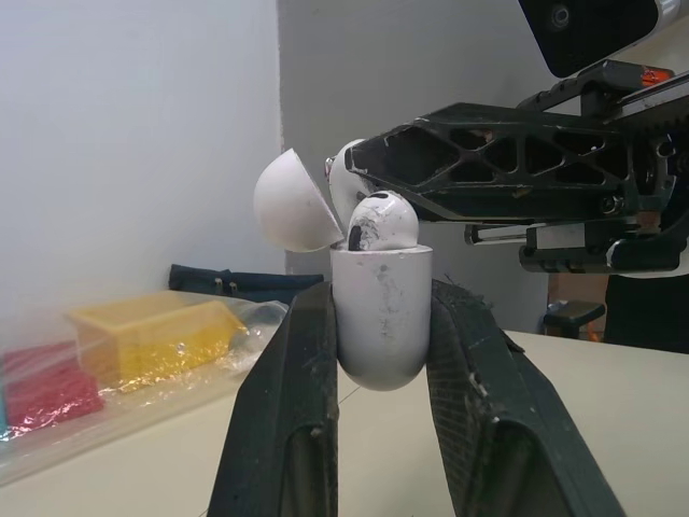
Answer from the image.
From where the picture was taken, the surface at (520, 233) is about 5.6 inches away.
In the comparison between the surface at (376, 211) and the surface at (74, 332), the closer to the camera is the surface at (376, 211).
Measured from the camera, the surface at (214, 306) is 20.5 inches away.
From the camera's viewpoint, the farther of the surface at (427, 250) and the surface at (272, 304) is the surface at (272, 304).
